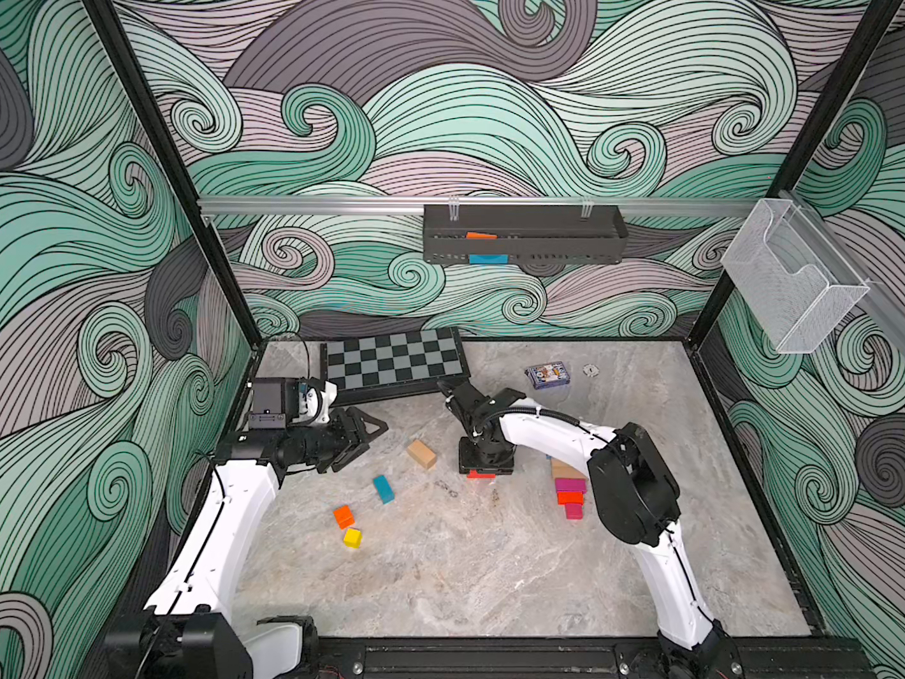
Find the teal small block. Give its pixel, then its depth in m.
(386, 493), 0.940 m
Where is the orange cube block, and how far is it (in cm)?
(343, 516), 89.6 cm
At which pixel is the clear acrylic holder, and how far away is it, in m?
(789, 275), 0.795 m
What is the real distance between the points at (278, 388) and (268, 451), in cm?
10.0
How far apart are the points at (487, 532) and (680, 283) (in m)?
0.777
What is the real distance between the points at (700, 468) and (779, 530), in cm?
19.0
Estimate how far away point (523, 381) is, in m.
1.152
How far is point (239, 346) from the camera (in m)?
1.209
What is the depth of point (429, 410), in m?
1.098
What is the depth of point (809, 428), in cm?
89.1
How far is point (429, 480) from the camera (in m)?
0.974
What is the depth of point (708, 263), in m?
1.105
